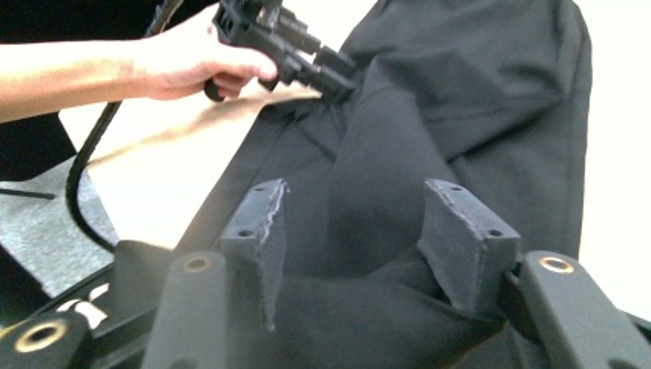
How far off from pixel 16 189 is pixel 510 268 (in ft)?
5.439

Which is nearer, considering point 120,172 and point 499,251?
point 499,251

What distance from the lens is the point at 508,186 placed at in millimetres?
239

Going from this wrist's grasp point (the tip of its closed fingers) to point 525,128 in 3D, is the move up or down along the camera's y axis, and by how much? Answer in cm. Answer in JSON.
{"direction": "up", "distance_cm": 5.1}

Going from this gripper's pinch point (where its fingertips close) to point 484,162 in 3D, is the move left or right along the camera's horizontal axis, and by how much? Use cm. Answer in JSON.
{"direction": "right", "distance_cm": 11.5}

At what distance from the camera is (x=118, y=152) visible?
350 millimetres

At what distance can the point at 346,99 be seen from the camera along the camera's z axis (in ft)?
1.062

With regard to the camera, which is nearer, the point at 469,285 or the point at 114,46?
the point at 469,285

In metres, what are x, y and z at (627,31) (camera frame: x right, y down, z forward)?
(0.307, -0.155, 0.337)

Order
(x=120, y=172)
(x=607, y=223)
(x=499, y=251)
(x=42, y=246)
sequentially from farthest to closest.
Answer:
(x=42, y=246) → (x=120, y=172) → (x=607, y=223) → (x=499, y=251)

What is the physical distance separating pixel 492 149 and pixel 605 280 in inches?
4.45

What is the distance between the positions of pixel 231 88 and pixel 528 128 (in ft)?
0.888

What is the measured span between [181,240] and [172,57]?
159mm

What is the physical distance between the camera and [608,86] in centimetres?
29.3

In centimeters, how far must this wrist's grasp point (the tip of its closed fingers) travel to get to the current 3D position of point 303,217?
14.6

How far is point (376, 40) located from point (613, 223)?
24.5cm

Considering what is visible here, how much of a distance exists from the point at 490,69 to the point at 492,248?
0.257 m

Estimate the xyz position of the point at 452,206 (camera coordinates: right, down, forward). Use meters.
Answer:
(0.033, 0.006, 0.087)

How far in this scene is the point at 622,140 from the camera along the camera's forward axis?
0.833ft

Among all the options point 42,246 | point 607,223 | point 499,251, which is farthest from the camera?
point 42,246

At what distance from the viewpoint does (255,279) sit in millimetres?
72

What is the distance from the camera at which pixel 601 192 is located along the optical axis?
0.229 metres

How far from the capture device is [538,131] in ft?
0.856

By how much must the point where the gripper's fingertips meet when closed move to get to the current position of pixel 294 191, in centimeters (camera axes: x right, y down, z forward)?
(-3.4, -0.1, 16.0)

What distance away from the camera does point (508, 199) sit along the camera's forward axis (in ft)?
0.765

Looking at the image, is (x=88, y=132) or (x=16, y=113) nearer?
(x=16, y=113)

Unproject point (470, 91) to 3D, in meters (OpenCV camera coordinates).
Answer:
(0.121, -0.077, 0.276)
